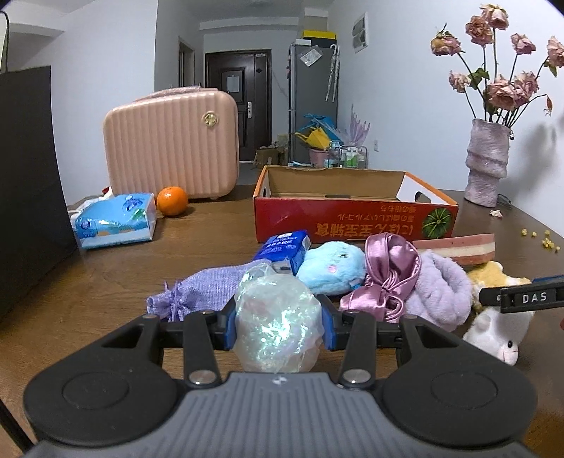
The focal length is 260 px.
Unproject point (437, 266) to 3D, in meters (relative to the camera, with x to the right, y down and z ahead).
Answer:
(0.170, 0.040, 0.249)

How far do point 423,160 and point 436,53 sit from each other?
96.7cm

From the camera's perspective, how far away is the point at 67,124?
215.3 cm

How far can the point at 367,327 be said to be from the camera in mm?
90

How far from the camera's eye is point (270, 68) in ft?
13.332

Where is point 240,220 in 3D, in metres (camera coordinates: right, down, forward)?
(-0.074, -0.016, 0.470)

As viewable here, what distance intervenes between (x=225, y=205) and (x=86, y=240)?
11.28 inches

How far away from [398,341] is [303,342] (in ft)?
0.142

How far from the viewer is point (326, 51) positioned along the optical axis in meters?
2.519

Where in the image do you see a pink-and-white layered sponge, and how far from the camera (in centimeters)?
(459, 248), 25.1 centimeters

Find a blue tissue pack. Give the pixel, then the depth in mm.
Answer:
[116,220], 358 mm

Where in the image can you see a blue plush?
(332,268)

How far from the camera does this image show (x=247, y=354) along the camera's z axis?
11.4cm

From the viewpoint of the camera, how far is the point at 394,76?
4.637 feet

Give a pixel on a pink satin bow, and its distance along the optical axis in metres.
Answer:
[388, 278], 0.241 metres

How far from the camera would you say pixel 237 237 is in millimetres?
407

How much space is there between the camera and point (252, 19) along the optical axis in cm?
338.8

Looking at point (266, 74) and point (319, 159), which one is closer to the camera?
point (319, 159)

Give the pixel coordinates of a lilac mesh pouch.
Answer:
[208,289]

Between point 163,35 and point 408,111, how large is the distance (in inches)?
103.90

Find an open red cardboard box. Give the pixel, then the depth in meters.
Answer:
(353, 218), 0.366 meters

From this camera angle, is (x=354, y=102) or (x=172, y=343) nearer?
(x=172, y=343)

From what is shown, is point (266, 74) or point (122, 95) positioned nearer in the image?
point (122, 95)
